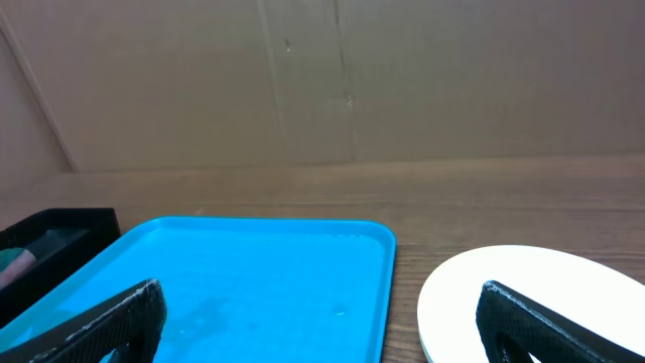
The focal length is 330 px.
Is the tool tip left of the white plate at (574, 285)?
Yes.
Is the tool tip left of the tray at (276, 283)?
No.
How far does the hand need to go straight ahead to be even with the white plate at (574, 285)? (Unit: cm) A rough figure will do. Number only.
15
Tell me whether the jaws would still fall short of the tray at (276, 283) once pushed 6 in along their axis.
Yes.
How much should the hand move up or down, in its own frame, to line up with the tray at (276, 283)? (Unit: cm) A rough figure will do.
down 19
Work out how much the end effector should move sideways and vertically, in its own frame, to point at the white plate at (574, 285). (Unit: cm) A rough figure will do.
right 22, down 13
